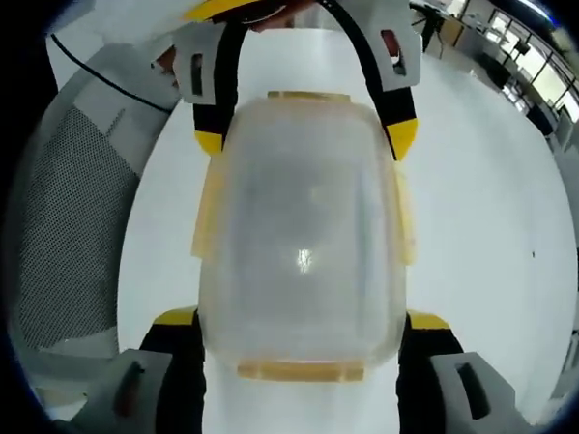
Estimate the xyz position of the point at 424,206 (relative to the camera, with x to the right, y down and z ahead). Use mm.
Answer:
(136, -11, 175)

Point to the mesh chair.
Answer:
[64, 218]

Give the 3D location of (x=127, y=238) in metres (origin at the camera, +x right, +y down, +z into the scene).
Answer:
(-0.187, 0.023, 0.180)

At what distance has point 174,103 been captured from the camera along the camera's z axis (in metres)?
0.251

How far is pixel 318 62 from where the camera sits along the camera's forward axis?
10.24 inches

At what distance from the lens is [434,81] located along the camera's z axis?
25.6 centimetres

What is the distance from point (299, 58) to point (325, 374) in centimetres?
38.9

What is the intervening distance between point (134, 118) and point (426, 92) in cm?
45.6

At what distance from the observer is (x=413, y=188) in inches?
7.13

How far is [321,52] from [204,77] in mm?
308

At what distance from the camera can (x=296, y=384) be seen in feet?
0.423

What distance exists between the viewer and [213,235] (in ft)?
0.356

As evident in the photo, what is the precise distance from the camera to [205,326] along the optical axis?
90 millimetres

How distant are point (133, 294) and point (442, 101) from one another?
0.513 metres

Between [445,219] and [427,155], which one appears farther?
[427,155]

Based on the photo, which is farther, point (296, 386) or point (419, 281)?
point (419, 281)

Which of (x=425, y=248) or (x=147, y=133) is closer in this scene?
(x=425, y=248)

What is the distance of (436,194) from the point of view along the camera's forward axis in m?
0.178
